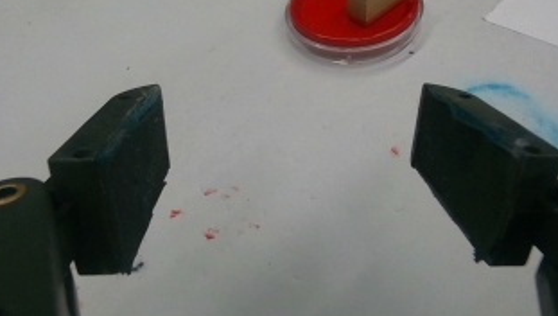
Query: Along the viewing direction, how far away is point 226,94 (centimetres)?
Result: The depth is 22.1 centimetres.
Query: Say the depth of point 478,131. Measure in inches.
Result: 3.4 inches, roughly.
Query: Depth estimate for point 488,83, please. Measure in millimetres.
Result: Its depth is about 198 millimetres.
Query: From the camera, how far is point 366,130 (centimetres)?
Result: Close to 19.3 centimetres.
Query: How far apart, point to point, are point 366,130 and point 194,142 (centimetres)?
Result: ~8.8 centimetres
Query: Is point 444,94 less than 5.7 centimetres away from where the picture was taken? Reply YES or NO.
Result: NO
